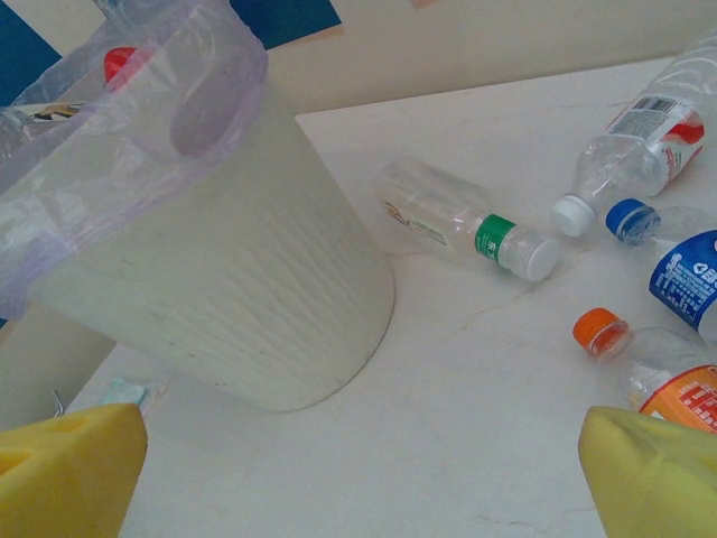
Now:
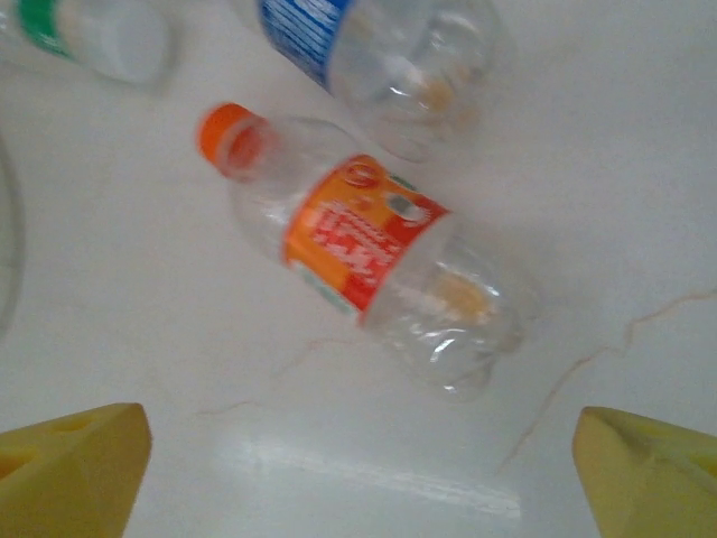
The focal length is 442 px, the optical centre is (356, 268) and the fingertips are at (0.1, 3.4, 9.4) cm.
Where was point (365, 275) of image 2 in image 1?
out of view
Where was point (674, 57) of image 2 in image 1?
out of view
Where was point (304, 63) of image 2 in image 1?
[681, 303]
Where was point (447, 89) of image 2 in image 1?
out of view
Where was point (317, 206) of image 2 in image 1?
[690, 383]
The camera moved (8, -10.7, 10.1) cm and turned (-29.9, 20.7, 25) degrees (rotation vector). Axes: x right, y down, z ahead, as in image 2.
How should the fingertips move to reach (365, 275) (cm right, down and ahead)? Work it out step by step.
Match in image 1: out of view, so can't triangulate
Depth ≈ 14.8 cm
Right of the camera = (x − centre x) × depth ÷ focal length = (365 − 356) × 14.8 ÷ 442 = 0.3 cm
Down from the camera = (y − centre y) × depth ÷ focal length = (275 − 268) × 14.8 ÷ 442 = 0.2 cm
From the fingertips = (right, down, depth) − fingertips = (0.3, 0.2, 14.8) − (0.1, 3.4, 9.4) = (0.2, -3.2, 5.4) cm
Would closing now pinch that exact spot? no
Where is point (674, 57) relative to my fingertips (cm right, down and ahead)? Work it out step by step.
Match in image 1: out of view, so can't triangulate
Depth ≈ 16.4 cm
Right of the camera ≈ 12.0 cm
Down from the camera ≈ -7.9 cm
From the fingertips = (right, down, depth) − fingertips = (12.0, -7.9, 16.4) − (0.1, 3.4, 9.4) = (11.9, -11.3, 7.0) cm
Would closing now pinch that exact spot? no
